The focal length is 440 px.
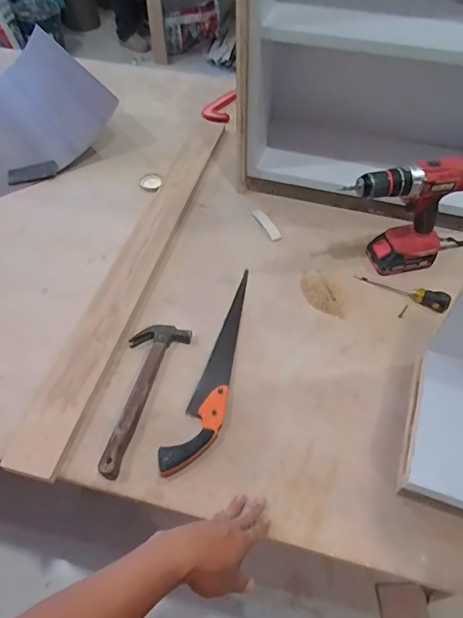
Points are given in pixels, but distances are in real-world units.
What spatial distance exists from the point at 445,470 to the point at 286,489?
0.237 m

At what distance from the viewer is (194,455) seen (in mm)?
652

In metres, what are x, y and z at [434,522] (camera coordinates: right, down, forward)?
(0.267, 0.279, 0.582)

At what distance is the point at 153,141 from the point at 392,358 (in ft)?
2.533

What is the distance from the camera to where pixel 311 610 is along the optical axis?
1162mm

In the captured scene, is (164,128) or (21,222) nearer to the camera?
(21,222)

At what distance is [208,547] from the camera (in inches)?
18.56

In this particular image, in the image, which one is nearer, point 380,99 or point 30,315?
point 30,315

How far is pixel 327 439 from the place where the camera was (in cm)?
65.5

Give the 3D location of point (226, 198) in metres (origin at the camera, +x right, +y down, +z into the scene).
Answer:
(-0.011, -0.247, 0.994)

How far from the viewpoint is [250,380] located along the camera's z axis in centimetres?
71.3

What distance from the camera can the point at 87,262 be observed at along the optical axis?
892mm

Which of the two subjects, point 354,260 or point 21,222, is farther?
point 21,222

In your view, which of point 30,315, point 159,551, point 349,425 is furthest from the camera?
point 30,315

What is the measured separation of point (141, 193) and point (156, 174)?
59 millimetres

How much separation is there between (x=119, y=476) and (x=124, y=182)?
68.2 centimetres

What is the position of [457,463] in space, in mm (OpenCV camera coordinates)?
(326, 222, 641)

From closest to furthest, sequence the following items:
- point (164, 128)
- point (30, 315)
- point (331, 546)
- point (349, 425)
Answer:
point (331, 546)
point (349, 425)
point (30, 315)
point (164, 128)

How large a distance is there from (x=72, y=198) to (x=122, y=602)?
851mm

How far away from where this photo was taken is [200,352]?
75.7 centimetres

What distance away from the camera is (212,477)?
630 millimetres

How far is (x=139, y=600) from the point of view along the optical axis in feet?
1.386

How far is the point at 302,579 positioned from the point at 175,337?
33.53 inches
